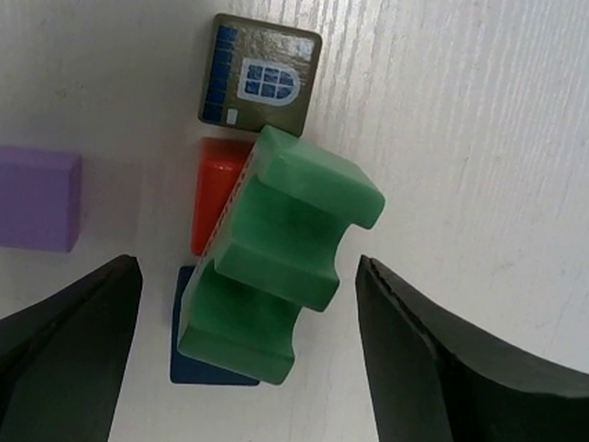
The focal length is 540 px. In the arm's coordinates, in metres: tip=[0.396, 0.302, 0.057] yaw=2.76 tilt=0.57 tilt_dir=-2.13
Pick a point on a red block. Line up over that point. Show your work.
Red block: at (219, 195)
Where the gripper would land: (247, 270)
Gap right in the picture ≈ -0.007 m
Gap up in the picture ≈ 0.018 m
Picture right, in the arm's axes = (cos(yaw), sin(yaw)) = (cos(2.76), sin(2.76)) = (-0.928, 0.372)
Picture up, in the arm's axes = (-sin(yaw), cos(yaw)) = (-0.372, -0.928)
Move = gap right × picture right + gap up × picture up = -0.007 × (-0.928, 0.372) + 0.018 × (-0.372, -0.928) = (0.000, -0.019) m
New position = tip + move = (0.396, 0.302) + (0.000, -0.019) = (0.396, 0.283) m
Distance to move = √(0.000² + (-0.019)²) = 0.019 m
Lined up before the move (within 0.02 m)? 0.019 < 0.02, so yes
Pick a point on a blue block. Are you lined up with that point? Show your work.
Blue block: at (188, 370)
Where the gripper would land: (247, 270)
Gap right in the picture ≈ -0.018 m
Gap up in the picture ≈ -0.042 m
Picture right, in the arm's axes = (cos(yaw), sin(yaw)) = (cos(2.76), sin(2.76)) = (-0.928, 0.372)
Picture up, in the arm's axes = (-sin(yaw), cos(yaw)) = (-0.372, -0.928)
Move = gap right × picture right + gap up × picture up = -0.018 × (-0.928, 0.372) + (-0.042) × (-0.372, -0.928) = (0.032, 0.032) m
New position = tip + move = (0.396, 0.302) + (0.032, 0.032) = (0.428, 0.334) m
Distance to move = √(0.032² + 0.032²) = 0.045 m
Lined up (within 0.02 m)? 0.045 ≥ 0.02, so no
